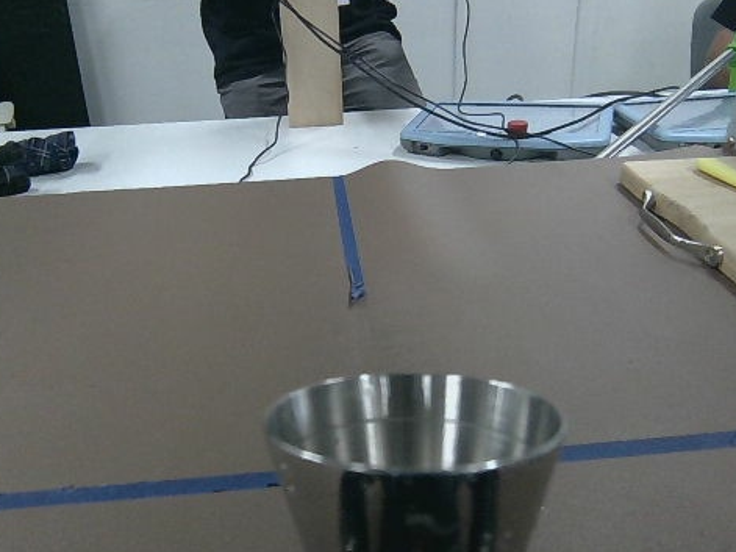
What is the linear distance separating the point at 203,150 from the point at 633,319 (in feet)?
2.86

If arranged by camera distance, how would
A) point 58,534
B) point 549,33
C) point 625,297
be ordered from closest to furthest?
point 58,534
point 625,297
point 549,33

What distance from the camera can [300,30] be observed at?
1.19 meters

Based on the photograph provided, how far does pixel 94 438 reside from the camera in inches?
13.27

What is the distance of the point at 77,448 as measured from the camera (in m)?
0.33

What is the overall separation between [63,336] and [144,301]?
56 mm

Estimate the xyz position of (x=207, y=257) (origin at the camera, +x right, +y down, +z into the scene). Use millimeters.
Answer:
(-115, -13, 519)

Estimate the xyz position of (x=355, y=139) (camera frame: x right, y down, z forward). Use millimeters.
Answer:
(-20, -219, 1173)

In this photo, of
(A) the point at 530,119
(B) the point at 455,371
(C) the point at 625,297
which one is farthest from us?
(A) the point at 530,119

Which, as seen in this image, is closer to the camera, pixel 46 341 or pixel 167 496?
pixel 167 496

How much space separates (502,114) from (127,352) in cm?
80.1

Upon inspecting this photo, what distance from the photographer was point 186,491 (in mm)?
303

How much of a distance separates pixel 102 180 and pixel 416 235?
649mm

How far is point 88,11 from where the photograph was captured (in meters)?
2.33

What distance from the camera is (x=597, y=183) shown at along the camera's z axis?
2.049 feet

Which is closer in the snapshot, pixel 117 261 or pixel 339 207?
pixel 117 261

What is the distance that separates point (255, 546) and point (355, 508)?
14.1 cm

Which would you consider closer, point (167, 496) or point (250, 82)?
point (167, 496)

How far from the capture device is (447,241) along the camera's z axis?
52.7 cm

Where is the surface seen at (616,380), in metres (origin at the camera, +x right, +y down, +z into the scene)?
(0.124, 0.052, 0.364)

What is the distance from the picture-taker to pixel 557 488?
29.7 cm

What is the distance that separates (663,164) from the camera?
0.61 metres

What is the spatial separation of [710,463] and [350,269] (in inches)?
9.96
